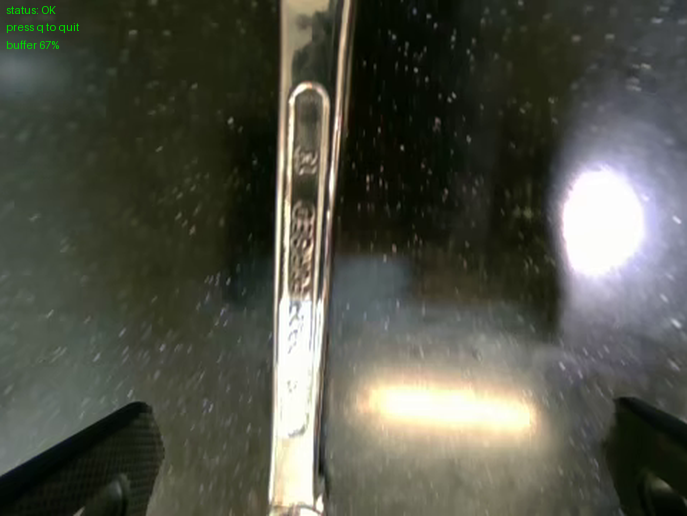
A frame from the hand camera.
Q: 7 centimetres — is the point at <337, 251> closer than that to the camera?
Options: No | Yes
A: No
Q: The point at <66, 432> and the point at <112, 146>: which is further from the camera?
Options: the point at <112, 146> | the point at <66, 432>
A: the point at <66, 432>
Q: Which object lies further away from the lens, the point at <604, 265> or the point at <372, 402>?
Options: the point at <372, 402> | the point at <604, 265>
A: the point at <372, 402>
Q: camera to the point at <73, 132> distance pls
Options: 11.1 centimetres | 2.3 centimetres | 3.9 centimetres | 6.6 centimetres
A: 11.1 centimetres
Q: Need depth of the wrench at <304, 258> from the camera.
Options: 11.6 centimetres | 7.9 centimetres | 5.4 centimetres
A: 11.6 centimetres
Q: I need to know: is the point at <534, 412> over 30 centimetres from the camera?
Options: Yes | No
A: No
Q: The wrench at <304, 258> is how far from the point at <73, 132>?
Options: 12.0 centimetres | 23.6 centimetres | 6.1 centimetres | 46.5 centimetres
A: 6.1 centimetres
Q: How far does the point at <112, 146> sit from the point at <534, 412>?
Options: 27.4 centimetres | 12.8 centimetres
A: 12.8 centimetres
